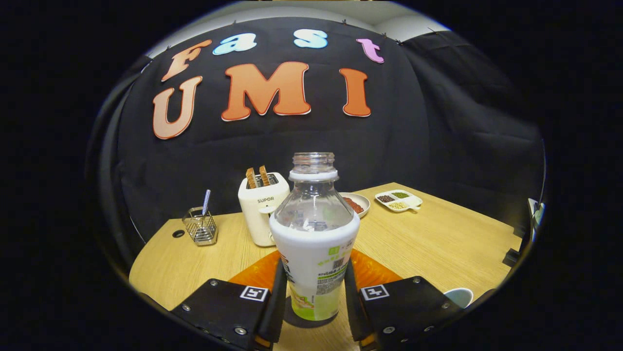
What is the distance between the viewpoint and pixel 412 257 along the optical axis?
9.84 inches

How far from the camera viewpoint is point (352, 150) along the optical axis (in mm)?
687

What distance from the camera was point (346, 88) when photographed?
0.602 m

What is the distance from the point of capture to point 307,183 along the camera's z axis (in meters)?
0.094

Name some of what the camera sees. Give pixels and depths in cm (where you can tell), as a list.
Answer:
- wooden worktop (438, 243): 26.5 cm
- orange coaster (372, 270): 9.4 cm
- cup (460, 295)
- bottle (314, 239): 8.0 cm

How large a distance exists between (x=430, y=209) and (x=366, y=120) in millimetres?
523

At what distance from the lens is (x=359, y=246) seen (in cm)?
31.8

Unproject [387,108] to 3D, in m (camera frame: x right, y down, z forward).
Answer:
(0.385, -0.450, 0.707)

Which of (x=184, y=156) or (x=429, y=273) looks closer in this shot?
(x=429, y=273)

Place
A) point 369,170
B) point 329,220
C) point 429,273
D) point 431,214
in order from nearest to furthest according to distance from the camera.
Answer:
point 329,220
point 429,273
point 431,214
point 369,170

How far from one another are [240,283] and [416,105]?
3.959ft

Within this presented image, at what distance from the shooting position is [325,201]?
0.094 meters

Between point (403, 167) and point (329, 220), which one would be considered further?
point (403, 167)

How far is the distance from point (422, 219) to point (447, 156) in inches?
31.74

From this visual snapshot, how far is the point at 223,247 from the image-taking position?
1.032 ft

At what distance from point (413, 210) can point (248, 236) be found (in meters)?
0.501

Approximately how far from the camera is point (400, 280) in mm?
70

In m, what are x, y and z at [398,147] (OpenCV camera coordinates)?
(0.464, -0.222, 0.794)
